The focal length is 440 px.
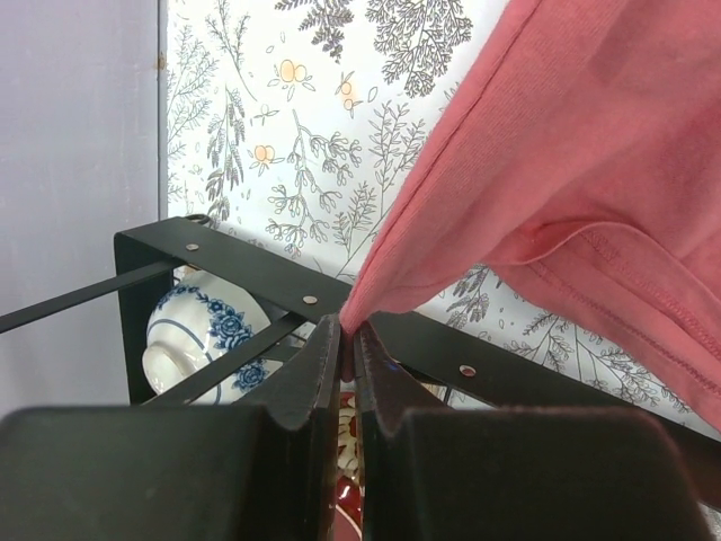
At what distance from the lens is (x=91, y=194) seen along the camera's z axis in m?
0.35

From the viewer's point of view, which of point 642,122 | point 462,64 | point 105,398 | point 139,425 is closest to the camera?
point 139,425

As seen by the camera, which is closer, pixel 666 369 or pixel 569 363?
pixel 666 369

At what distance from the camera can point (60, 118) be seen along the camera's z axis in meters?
0.30

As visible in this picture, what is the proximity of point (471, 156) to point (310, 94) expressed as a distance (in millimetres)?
186

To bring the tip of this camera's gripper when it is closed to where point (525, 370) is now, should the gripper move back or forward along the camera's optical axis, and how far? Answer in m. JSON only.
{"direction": "forward", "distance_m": 0.079}

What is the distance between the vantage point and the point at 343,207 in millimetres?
287

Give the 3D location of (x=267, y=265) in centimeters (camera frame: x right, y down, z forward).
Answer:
(-5.4, -0.6, 28.5)

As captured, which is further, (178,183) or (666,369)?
(178,183)

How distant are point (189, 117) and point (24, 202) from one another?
0.13m

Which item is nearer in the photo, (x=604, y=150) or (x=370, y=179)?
(x=604, y=150)

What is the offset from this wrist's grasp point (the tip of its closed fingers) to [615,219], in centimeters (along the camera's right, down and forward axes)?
(11.5, -4.2, 3.9)

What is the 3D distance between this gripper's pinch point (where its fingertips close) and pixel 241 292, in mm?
184

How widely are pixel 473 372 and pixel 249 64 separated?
0.23 metres

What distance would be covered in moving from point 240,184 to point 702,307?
0.920 ft

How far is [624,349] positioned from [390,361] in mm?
169

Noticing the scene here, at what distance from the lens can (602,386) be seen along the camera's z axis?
0.24m

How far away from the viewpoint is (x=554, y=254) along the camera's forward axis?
0.21 metres

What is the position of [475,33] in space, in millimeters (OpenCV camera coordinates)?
(61, -118, 215)

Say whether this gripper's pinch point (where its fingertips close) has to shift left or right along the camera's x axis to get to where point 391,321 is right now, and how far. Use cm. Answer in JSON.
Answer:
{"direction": "right", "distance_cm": 2.4}

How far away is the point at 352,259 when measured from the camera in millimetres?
297

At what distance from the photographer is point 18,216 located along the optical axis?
0.31 metres

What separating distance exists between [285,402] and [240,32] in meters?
0.28

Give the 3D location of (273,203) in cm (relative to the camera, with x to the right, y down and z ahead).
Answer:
(-5.6, -5.1, 31.5)

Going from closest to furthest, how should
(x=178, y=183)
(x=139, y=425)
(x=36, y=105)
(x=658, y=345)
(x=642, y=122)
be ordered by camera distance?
(x=139, y=425) < (x=642, y=122) < (x=658, y=345) < (x=36, y=105) < (x=178, y=183)

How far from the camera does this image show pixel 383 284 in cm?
13.1

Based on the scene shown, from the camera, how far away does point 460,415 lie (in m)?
0.04
